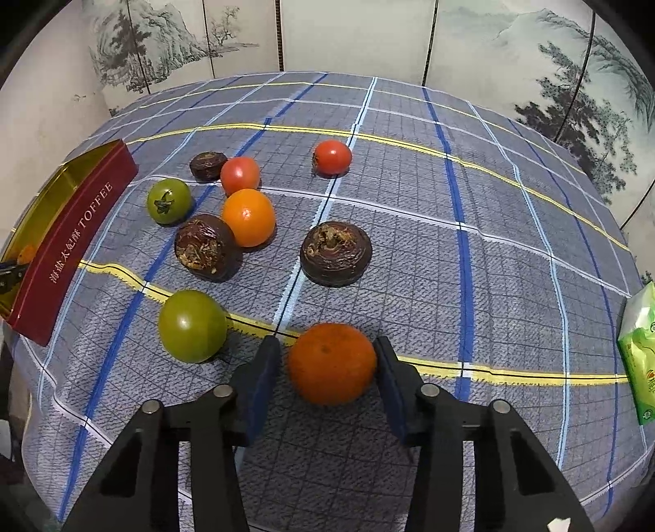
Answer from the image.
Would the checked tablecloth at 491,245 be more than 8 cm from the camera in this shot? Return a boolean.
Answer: True
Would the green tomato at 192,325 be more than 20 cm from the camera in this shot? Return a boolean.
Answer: False
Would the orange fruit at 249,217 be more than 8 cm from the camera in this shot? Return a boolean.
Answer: True
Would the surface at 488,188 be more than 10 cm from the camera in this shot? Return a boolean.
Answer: True
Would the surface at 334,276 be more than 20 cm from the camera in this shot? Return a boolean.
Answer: False
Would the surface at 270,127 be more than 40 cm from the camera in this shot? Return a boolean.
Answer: False
